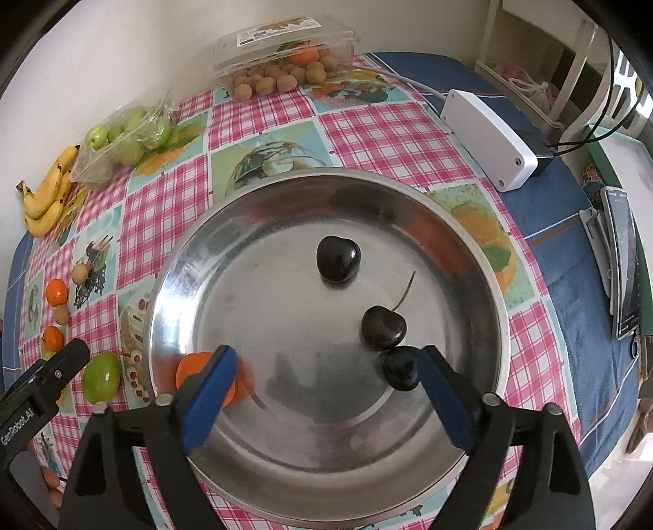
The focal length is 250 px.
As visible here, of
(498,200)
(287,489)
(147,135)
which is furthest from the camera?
(147,135)

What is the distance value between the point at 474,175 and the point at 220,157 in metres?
0.255

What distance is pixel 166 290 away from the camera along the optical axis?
15.0 cm

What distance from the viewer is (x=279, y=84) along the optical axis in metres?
0.246

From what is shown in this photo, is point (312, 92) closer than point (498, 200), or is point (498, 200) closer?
point (498, 200)

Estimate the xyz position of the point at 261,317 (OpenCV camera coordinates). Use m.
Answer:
(-0.044, 0.026, 0.169)

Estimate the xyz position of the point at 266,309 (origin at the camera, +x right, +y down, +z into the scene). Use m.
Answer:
(-0.041, 0.021, 0.170)

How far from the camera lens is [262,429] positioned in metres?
0.143

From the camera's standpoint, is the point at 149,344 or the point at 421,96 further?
the point at 421,96

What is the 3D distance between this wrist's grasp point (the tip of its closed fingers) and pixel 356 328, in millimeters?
38

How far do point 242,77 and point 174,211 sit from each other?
22.9 cm

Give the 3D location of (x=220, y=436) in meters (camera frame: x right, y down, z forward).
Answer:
(-0.072, 0.107, 0.136)

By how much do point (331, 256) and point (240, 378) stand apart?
103 mm

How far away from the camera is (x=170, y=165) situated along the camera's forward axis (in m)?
0.228

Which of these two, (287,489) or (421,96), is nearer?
(287,489)

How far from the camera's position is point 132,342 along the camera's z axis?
170mm

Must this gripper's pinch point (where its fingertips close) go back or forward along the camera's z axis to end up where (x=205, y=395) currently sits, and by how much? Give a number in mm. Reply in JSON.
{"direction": "back", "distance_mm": 54}

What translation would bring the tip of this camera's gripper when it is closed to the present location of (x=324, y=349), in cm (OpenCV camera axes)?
(-0.2, 0.9, 3.0)

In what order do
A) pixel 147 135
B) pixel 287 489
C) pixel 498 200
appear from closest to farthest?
pixel 287 489 < pixel 498 200 < pixel 147 135

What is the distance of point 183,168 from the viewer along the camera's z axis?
8.79 inches

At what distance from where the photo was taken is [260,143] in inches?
8.69

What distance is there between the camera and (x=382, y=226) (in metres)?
0.173

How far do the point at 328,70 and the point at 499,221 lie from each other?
0.955 feet

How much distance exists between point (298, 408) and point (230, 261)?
11.6 centimetres

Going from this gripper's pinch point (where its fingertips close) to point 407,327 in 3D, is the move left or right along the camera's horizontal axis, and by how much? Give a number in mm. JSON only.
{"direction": "right", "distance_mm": 53}

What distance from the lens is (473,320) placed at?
138mm
